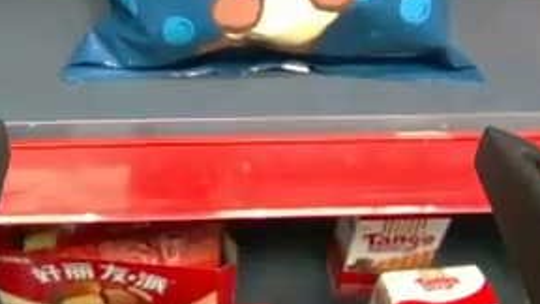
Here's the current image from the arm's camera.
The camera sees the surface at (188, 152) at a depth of 30.0 centimetres.
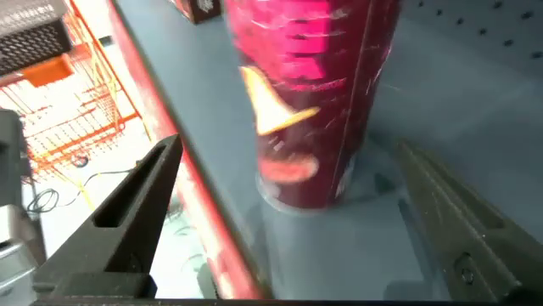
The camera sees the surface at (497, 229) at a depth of 7.7 centimetres.
